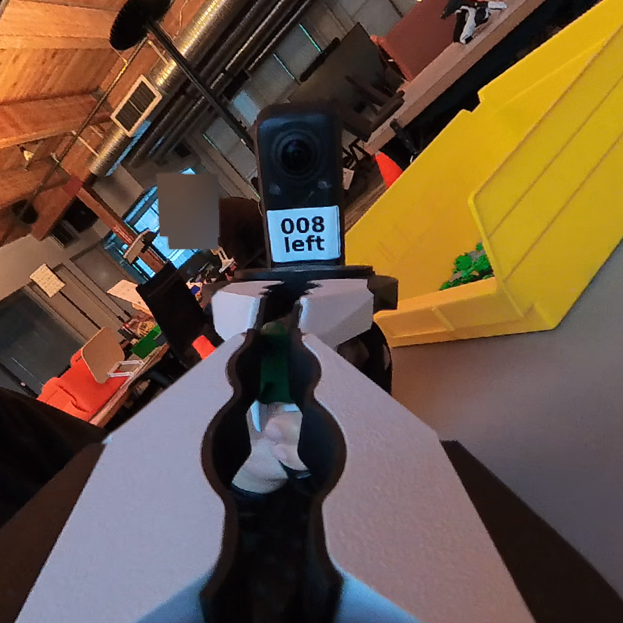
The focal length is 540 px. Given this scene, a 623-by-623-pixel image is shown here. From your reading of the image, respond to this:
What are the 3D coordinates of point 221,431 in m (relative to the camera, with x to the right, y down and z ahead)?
(-0.017, 0.023, 0.097)

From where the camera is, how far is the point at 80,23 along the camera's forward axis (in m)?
5.208

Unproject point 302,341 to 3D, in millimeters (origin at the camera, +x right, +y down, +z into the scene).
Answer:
(-3, 9, 125)

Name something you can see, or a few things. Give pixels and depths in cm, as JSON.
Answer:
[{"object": "yellow bin", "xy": [564, 172], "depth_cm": 34.2}]

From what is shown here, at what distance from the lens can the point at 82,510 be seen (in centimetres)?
7.6

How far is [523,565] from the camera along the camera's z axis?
7.0 cm

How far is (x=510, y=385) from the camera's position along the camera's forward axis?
32.3cm

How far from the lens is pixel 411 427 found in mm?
97

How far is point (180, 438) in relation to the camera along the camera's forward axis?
0.092m

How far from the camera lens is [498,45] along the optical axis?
156.6 cm

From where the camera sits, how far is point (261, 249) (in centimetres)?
355.4
